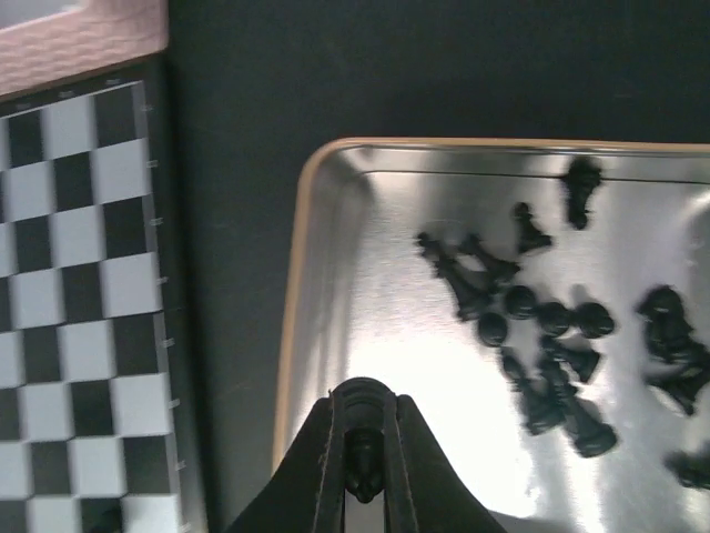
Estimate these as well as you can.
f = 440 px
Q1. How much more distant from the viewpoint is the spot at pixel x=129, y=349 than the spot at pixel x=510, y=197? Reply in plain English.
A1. The spot at pixel x=129, y=349 is farther by 31 millimetres.

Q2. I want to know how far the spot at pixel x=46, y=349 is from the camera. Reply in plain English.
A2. Maybe 246 millimetres.

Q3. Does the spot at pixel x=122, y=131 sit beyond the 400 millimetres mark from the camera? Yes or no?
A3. no

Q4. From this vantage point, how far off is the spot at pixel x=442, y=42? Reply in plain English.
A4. 216 millimetres from the camera.

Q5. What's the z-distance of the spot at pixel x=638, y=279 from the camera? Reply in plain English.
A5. It's 189 millimetres away.

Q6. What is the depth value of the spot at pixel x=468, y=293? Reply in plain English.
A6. The camera is 193 millimetres from the spot at pixel x=468, y=293.

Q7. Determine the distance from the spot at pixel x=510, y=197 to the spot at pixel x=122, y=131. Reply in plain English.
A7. Looks like 209 millimetres.

